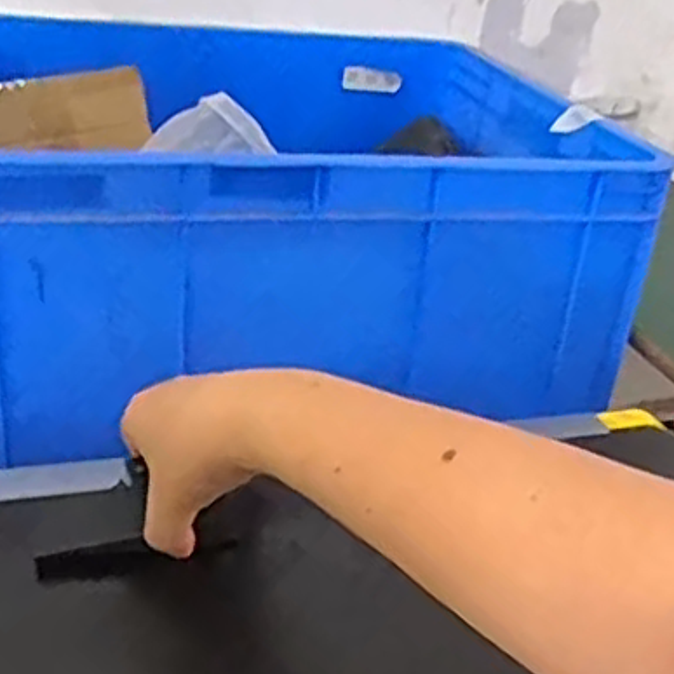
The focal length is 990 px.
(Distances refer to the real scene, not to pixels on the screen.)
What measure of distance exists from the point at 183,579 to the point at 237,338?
249 millimetres

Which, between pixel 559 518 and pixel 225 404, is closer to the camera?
pixel 559 518

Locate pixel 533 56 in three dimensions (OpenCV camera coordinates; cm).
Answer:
(23.4, -33.1, 119.9)

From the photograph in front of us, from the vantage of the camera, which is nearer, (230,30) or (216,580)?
(216,580)

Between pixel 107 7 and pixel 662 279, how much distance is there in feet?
2.783

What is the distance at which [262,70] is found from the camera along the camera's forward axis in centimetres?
110.8

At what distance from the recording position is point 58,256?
2.182ft

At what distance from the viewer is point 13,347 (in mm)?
679

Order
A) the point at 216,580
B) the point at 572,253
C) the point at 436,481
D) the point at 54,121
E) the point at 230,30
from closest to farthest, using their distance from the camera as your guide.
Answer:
the point at 436,481
the point at 216,580
the point at 572,253
the point at 54,121
the point at 230,30

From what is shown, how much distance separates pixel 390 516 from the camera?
363mm

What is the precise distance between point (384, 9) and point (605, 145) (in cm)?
41.8

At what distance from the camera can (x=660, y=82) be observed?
123.8 centimetres

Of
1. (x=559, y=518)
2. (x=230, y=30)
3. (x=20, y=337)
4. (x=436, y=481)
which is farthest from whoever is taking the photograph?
(x=230, y=30)

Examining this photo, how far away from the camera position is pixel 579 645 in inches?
12.27

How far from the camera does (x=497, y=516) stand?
333 mm

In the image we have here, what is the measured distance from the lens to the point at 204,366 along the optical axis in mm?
727

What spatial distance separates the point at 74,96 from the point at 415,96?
1.317ft

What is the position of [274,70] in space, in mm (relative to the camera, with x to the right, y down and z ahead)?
(-68, -289, 1111)

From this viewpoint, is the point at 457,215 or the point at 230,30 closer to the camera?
the point at 457,215

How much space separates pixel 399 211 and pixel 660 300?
88.4cm

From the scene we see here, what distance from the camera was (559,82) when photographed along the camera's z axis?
47.97 inches

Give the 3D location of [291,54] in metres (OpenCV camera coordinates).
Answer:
(-0.048, -0.305, 1.107)

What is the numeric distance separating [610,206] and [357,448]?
0.448m
